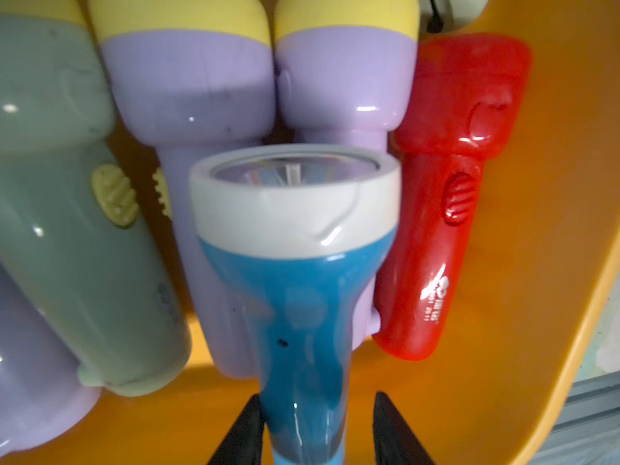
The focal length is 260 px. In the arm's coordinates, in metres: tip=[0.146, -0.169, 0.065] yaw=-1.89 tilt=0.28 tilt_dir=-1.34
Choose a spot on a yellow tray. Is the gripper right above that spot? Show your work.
Yellow tray: at (568, 183)
Where the gripper would land: (319, 396)
Gap right in the picture ≈ 0.083 m
Gap up in the picture ≈ 0.070 m
Picture right, in the arm's axes = (cos(yaw), sin(yaw)) = (cos(-1.89), sin(-1.89)) = (-0.314, -0.949)
Picture up, in the arm's axes = (-sin(yaw), cos(yaw)) = (0.949, -0.314)
Move = gap right × picture right + gap up × picture up = 0.083 × (-0.314, -0.949) + 0.070 × (0.949, -0.314) = (0.040, -0.101) m
Target = tip + move = (0.146, -0.169) + (0.040, -0.101) = (0.186, -0.270) m
Length of the move = √(0.040² + (-0.101)²) = 0.109 m
Lined up (within 0.02 m)? 0.109 ≥ 0.02, so no
